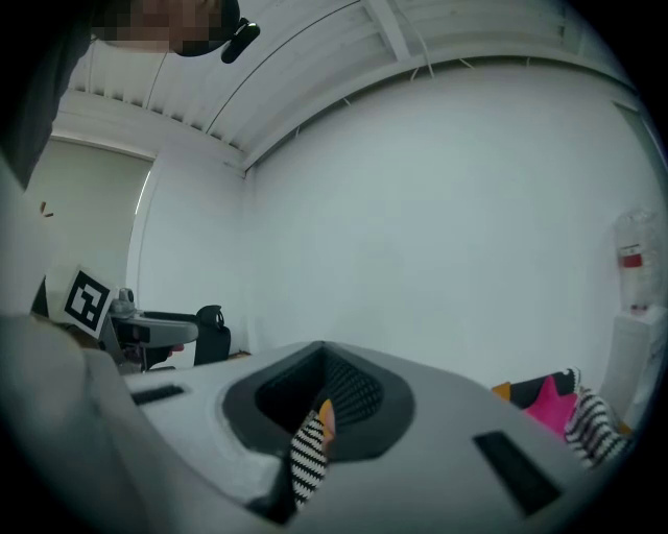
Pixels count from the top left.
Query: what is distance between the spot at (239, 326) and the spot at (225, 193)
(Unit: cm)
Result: Approximately 141.0 cm
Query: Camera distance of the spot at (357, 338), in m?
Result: Approximately 0.849 m
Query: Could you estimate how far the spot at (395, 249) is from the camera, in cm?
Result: Approximately 77.4 cm
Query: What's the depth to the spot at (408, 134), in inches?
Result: Approximately 28.9 in
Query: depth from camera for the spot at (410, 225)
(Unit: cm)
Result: Approximately 73.5 cm
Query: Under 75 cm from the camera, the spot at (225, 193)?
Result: No
